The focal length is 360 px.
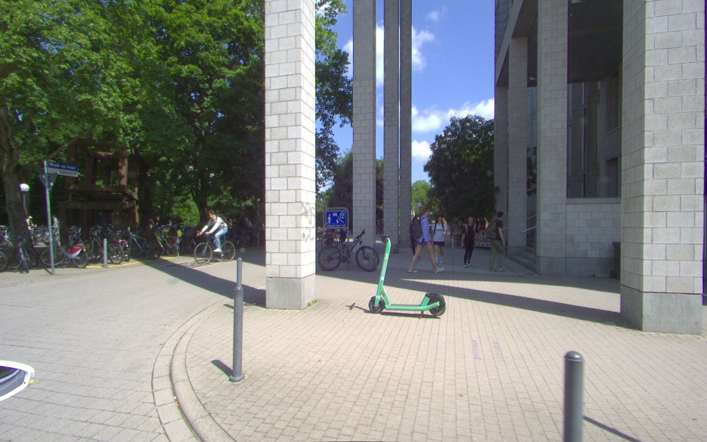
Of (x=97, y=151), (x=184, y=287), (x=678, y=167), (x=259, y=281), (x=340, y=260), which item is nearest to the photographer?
(x=678, y=167)

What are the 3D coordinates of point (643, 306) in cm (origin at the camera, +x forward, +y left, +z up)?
(473, -378, -99)

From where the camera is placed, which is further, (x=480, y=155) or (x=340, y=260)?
(x=480, y=155)

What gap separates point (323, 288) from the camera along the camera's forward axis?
7627 millimetres

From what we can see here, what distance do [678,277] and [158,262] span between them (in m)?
12.8

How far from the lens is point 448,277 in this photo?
8.98m

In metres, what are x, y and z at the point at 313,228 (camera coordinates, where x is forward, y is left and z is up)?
(6.36, 0.70, 0.00)

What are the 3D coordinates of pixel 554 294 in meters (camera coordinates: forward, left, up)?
(6.86, -3.81, -1.22)

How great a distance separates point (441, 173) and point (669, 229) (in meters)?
20.7

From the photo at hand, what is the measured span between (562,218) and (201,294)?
927 centimetres

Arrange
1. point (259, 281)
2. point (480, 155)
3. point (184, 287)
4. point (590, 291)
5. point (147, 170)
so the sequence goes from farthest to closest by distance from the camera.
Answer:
1. point (480, 155)
2. point (147, 170)
3. point (259, 281)
4. point (184, 287)
5. point (590, 291)

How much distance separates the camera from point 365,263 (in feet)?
37.0

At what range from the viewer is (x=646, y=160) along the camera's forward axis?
15.4ft

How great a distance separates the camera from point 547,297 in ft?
21.7

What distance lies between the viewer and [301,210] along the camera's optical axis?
5871 millimetres

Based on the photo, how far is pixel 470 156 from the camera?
26000 millimetres

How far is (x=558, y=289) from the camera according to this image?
7.44 meters

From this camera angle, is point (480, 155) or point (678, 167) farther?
point (480, 155)

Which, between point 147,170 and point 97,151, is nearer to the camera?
point 97,151

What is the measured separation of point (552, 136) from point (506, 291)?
521 cm

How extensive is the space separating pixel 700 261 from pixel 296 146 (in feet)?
18.7

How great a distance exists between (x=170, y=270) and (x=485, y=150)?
859 inches

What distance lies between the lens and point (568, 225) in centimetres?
983
